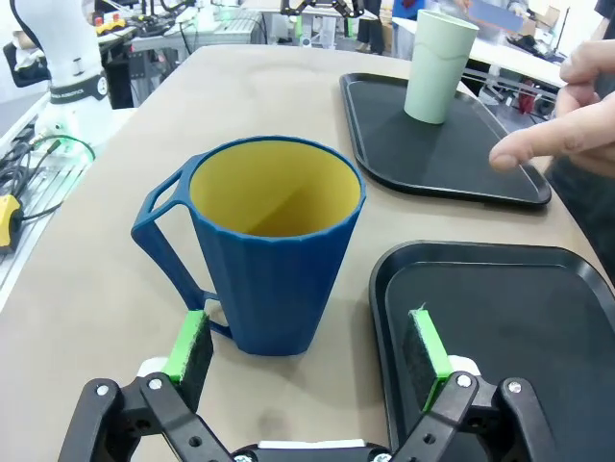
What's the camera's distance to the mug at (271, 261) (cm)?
13.0cm
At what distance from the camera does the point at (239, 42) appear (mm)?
1504mm
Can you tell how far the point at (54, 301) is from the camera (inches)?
8.8in
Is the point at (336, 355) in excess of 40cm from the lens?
nope
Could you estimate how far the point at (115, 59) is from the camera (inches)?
70.8in
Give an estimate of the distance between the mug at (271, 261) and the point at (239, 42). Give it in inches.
67.3in
